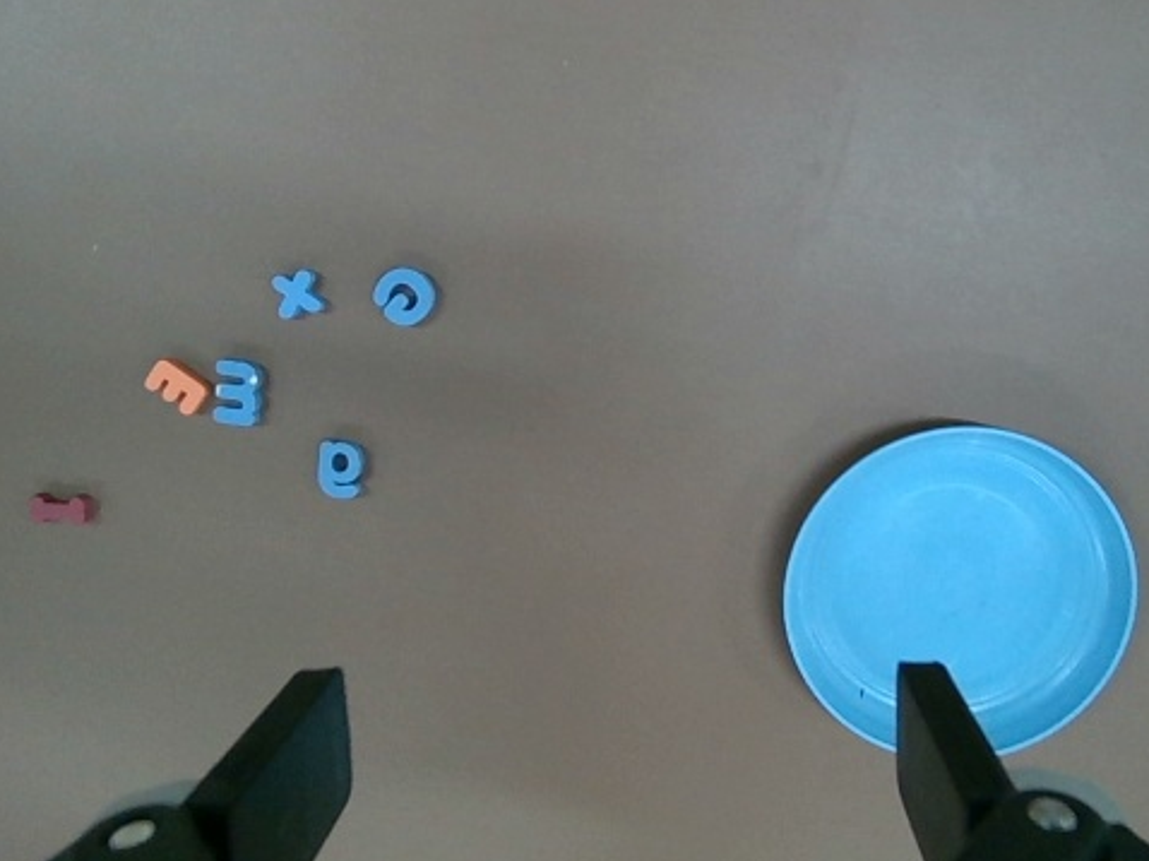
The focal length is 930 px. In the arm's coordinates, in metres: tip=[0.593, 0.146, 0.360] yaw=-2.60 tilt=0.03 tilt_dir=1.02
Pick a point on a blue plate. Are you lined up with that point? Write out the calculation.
Blue plate: at (962, 549)
Spot straight below the gripper: (677, 363)
Offset right in the image: about 0.163 m
Offset up in the image: about -0.110 m
Image right, in the arm's axes = (cos(yaw), sin(yaw)) = (cos(-2.60), sin(-2.60)) = (-0.857, -0.516)
Image up, in the arm's axes = (-sin(yaw), cos(yaw)) = (0.516, -0.857)
Move = offset right * image right + offset up * image up = 0.163 * (-0.857, -0.516) + (-0.110) * (0.516, -0.857) = (-0.196, 0.010) m
Goal = tip + move = (0.593, 0.146) + (-0.196, 0.010) = (0.397, 0.156) m
Length of the move = sqrt((-0.196)^2 + 0.010^2) = 0.196 m
Lined up (within 0.02 m)? 0.196 >= 0.02, so no
